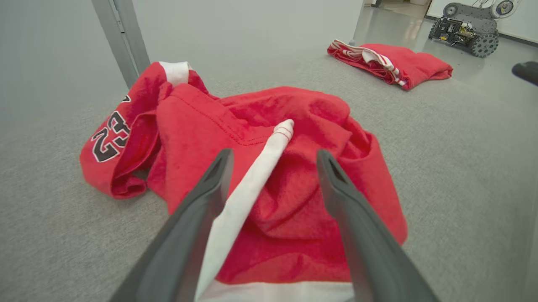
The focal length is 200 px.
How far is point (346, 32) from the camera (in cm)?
99.5
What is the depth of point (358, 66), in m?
0.388
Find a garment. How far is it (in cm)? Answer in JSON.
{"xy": [404, 67], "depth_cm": 34.8}
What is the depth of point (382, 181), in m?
0.119
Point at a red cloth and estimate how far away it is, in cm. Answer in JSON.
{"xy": [180, 124], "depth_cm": 14.8}
